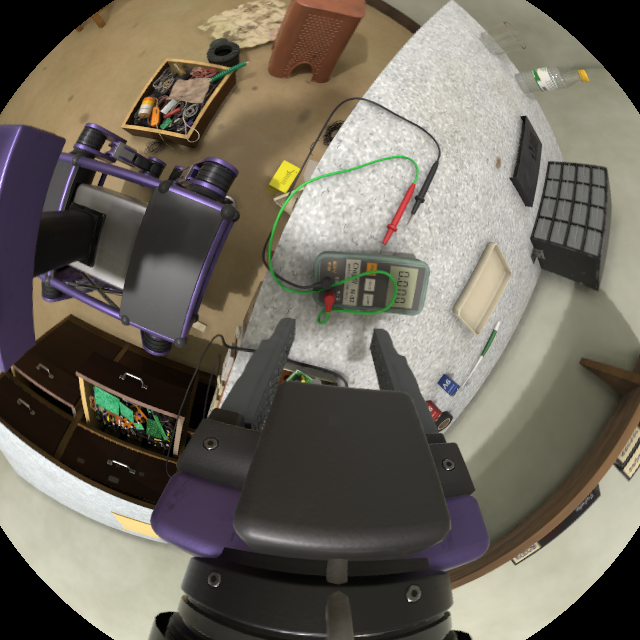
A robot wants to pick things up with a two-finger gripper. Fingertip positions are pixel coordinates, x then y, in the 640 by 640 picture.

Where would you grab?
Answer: [[365, 318], [373, 243]]

